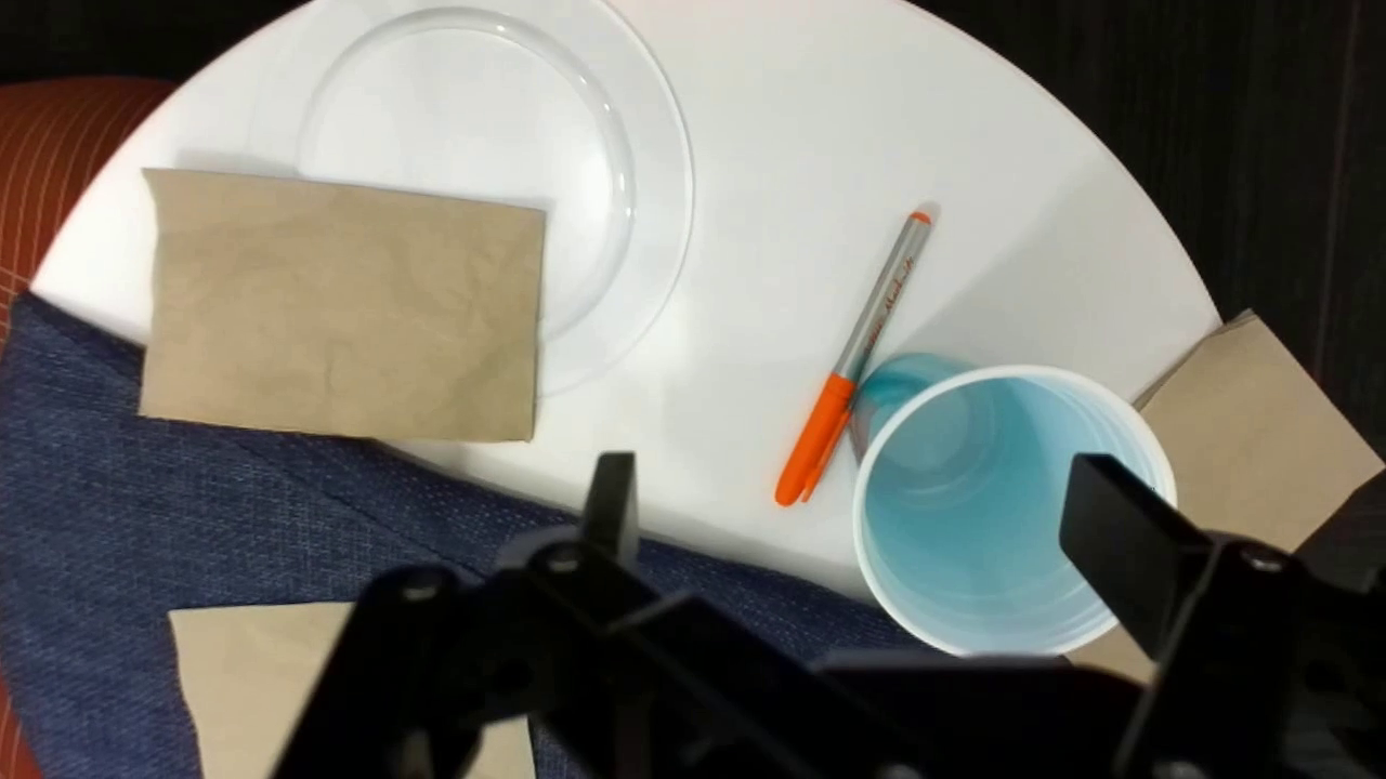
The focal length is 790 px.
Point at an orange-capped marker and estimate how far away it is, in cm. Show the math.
Position in the image: (854, 359)
Edges: (785, 506), (927, 214)
Apparent size = √((927 - 785)² + (506 - 214)²) = 325 px
Physical size ≈ 14.2 cm
Depth = focal length · physical size / apparent size = 790 · 14.2 / 325 = 34.5 cm
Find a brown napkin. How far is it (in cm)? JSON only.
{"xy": [1263, 432], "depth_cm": 37.0}
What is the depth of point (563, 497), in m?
0.37
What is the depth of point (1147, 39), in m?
1.07
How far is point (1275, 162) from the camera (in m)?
1.11
